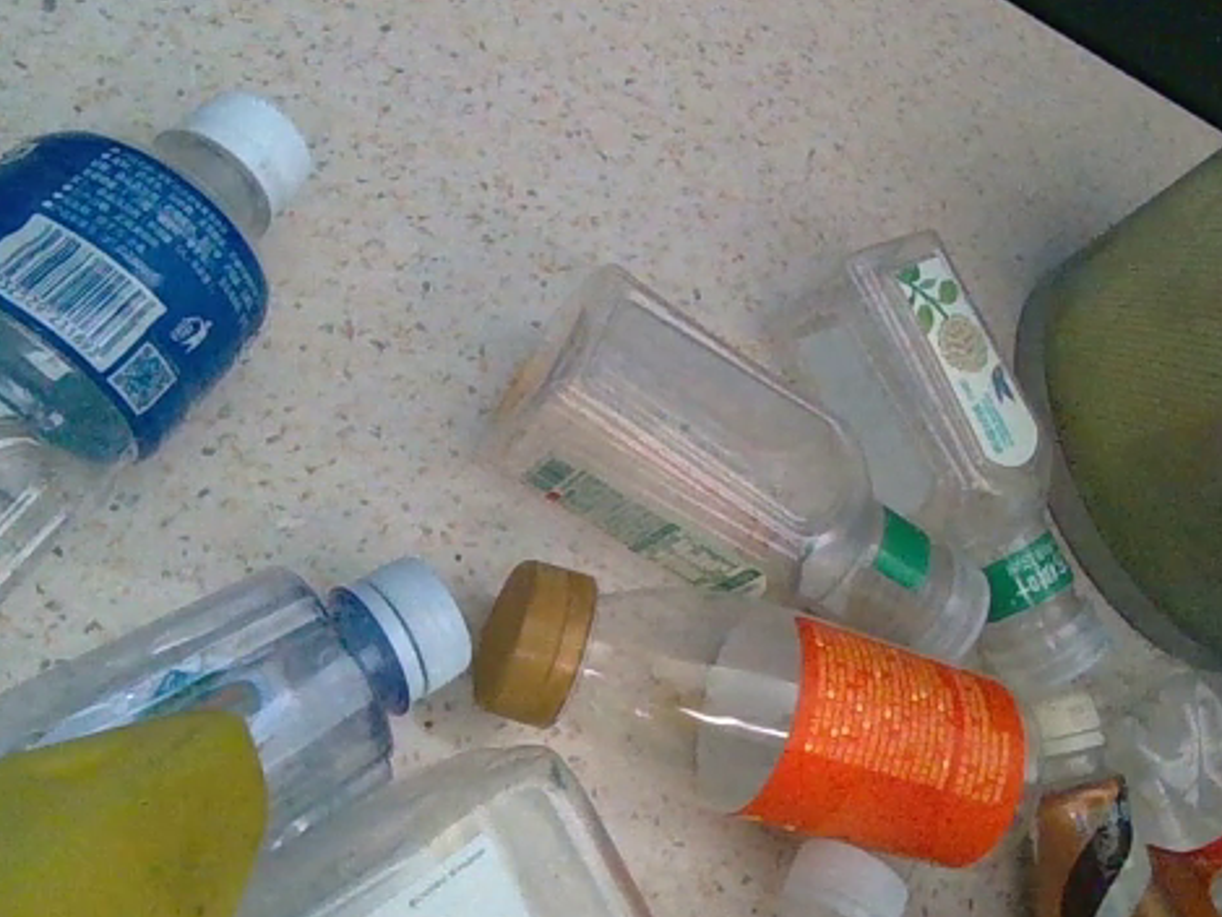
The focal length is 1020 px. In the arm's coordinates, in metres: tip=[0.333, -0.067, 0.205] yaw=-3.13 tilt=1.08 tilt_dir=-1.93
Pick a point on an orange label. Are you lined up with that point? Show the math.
Orange label: pixel (902, 761)
Where the gripper would land if lowered straight down: (349, 854)
Error right in the picture ≈ 0.134 m
Error up in the picture ≈ 0.028 m
Picture right, in the arm's axes = (cos(yaw), sin(yaw)) = (cos(-3.13), sin(-3.13)) = (-1.000, -0.012)
Picture up, in the arm's axes = (-sin(yaw), cos(yaw)) = (0.012, -1.000)
Move = error right × picture right + error up × picture up = 0.134 × (-1.000, -0.012) + 0.028 × (0.012, -1.000) = (-0.134, -0.030) m
New position = tip + move = (0.333, -0.067) + (-0.134, -0.030) = (0.199, -0.097) m
Length of the move = √((-0.134)² + (-0.030)²) = 0.137 m
Lined up (within 0.02 m)? 0.137 ≥ 0.02, so no
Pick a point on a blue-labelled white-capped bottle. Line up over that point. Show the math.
Blue-labelled white-capped bottle: pixel (84, 280)
Where the gripper would land if lowered straight down: (349, 854)
Error right in the picture ≈ -0.075 m
Error up in the picture ≈ 0.100 m
Picture right, in the arm's axes = (cos(yaw), sin(yaw)) = (cos(-3.13), sin(-3.13)) = (-1.000, -0.012)
Picture up, in the arm's axes = (-sin(yaw), cos(yaw)) = (0.012, -1.000)
Move = error right × picture right + error up × picture up = -0.075 × (-1.000, -0.012) + 0.100 × (0.012, -1.000) = (0.076, -0.099) m
New position = tip + move = (0.333, -0.067) + (0.076, -0.099) = (0.409, -0.166) m
Length of the move = √(0.076² + (-0.099)²) = 0.125 m
Already lined up (within 0.02 m)? 0.125 ≥ 0.02, so no
